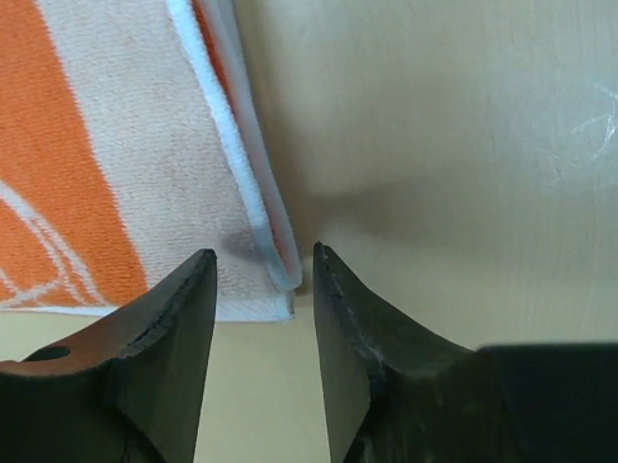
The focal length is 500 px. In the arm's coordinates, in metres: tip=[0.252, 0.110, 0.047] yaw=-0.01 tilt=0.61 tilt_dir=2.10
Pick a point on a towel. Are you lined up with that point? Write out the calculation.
Towel: at (69, 143)
Going straight down, the gripper lands at: (273, 248)
Error right in the picture ~ -0.071 m
Error up in the picture ~ 0.029 m
Picture right, in the arm's axes = (cos(yaw), sin(yaw)) = (cos(-0.01), sin(-0.01)) = (1.000, -0.010)
Picture up, in the arm's axes = (-sin(yaw), cos(yaw)) = (0.010, 1.000)
Move = error right * picture right + error up * picture up = -0.071 * (1.000, -0.010) + 0.029 * (0.010, 1.000) = (-0.071, 0.030) m
Goal = tip + move = (0.252, 0.110) + (-0.071, 0.030) = (0.181, 0.140) m
Length of the move = sqrt((-0.071)**2 + 0.030**2) = 0.077 m
Lined up (within 0.02 m)? 0.077 >= 0.02, so no
